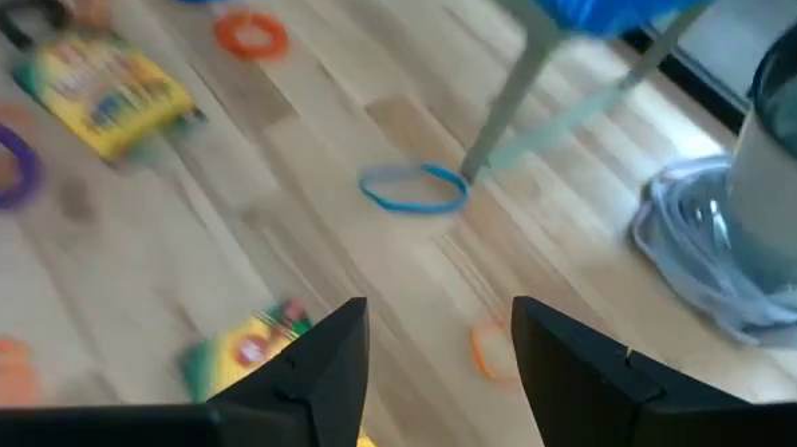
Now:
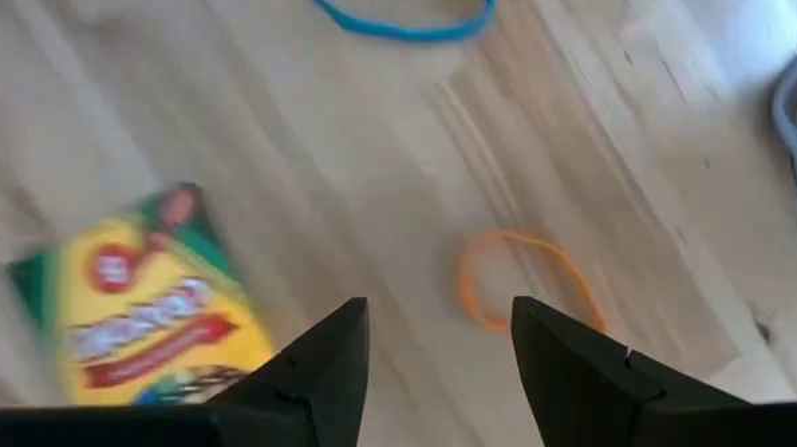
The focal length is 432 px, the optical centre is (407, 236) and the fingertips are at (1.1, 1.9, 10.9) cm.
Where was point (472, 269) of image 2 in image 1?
[480, 343]
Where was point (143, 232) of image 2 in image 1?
[271, 327]
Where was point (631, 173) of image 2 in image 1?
[564, 278]
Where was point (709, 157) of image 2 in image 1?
[607, 266]
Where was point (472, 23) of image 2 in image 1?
[455, 201]
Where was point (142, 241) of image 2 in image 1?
[269, 333]
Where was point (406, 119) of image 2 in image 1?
[424, 255]
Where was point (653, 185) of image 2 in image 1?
[579, 284]
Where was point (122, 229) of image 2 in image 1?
[258, 325]
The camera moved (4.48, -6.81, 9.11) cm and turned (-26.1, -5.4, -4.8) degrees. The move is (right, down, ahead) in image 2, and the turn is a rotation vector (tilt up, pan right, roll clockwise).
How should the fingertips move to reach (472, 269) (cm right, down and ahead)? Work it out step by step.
In image 1: (480, 343)
Lens distortion: small
Without the rotation = (480, 343) rotated by (26.1, 5.4, 4.8) degrees = (521, 151)
Parallax in y = 151 - 269 = -118 px
Pixels from centre = 151 - 236 = -85 px
Depth = (focal length × move down - pixels from centre × move ahead) / parallax = (432 × (-6.81) - (-85) × 9.11) / (-118) = (-2941.92 - (-774.35)) / (-118) = -2167.57 / (-118) = 18.4 cm
Right of the camera = (x - centre x) × depth / focal length = (472 - 407) × 18.4 / 432 = 2.8 cm
Down from the camera = (y - centre y) × depth / focal length = (269 - 236) × 18.4 / 432 = 1.4 cm
From the fingertips = (right, down, depth) - fingertips = (2.8, 1.4, 18.4) - (1.1, 1.9, 10.9) = (1.7, -0.5, 7.5) cm
Is that point where the fingertips would close? no
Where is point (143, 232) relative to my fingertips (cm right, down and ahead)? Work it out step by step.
In image 1: (271, 327)
Lens distortion: small
Without the rotation = (271, 327) rotated by (26.1, 5.4, 4.8) degrees = (315, 117)
Parallax in x = 315 - 143 = 172 px
Pixels from centre = 315 - 407 = -92 px
Depth = (focal length × move right - pixels from centre × move ahead) / parallax = (432 × 4.48 - (-92) × 9.11) / 172 = (1935.36 - (-838.12)) / 172 = 2773.48 / 172 = 16.1 cm
Right of the camera = (x - centre x) × depth / focal length = (143 - 407) × 16.1 / 432 = -9.8 cm
Down from the camera = (y - centre y) × depth / focal length = (232 - 236) × 16.1 / 432 = -0.1 cm
From the fingertips = (right, down, depth) - fingertips = (-9.8, -0.1, 16.1) - (1.1, 1.9, 10.9) = (-10.9, -2.0, 5.2) cm
Is that point where the fingertips would close? no
